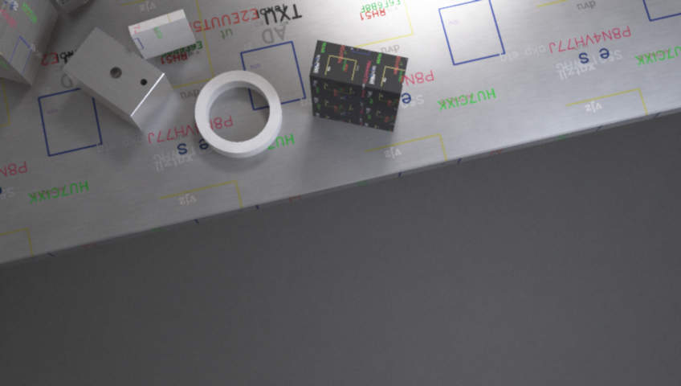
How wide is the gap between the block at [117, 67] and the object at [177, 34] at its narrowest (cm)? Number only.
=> 1
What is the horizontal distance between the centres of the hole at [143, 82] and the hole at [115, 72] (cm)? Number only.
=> 3
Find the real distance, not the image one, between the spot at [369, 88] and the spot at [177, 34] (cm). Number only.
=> 27
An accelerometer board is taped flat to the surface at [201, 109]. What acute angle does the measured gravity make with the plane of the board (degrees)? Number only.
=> 90
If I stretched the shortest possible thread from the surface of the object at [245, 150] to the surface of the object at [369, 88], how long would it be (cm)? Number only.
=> 4
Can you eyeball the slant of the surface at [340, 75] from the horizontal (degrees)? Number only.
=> 0
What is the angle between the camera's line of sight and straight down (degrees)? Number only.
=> 12
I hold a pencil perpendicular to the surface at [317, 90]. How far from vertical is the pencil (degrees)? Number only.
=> 90
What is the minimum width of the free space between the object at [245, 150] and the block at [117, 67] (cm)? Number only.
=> 4
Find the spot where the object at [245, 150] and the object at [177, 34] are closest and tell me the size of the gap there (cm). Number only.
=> 6
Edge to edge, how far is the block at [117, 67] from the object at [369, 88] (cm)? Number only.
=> 17
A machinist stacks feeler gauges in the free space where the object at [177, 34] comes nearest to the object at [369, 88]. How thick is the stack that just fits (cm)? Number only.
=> 16
